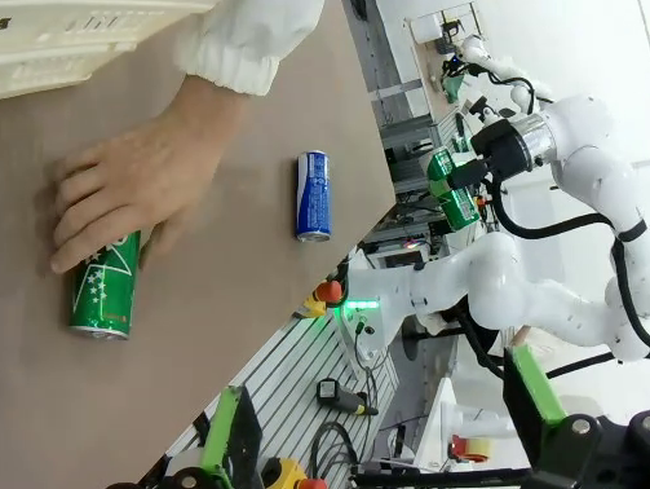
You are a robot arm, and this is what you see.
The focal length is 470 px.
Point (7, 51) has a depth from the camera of 0.23 m.
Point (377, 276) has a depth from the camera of 1.04 m.
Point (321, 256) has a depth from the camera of 0.76 m.
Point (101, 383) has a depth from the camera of 0.37 m.
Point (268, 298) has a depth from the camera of 0.61 m.
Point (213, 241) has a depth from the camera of 0.54 m.
